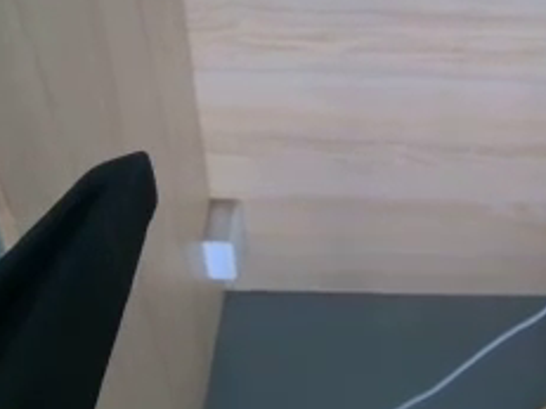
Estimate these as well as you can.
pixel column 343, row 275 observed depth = 119 cm.
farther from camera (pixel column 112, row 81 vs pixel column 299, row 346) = Pixel column 299, row 346.
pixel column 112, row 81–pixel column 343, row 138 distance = 42 cm.
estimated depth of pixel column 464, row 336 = 114 cm.
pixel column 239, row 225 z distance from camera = 109 cm.
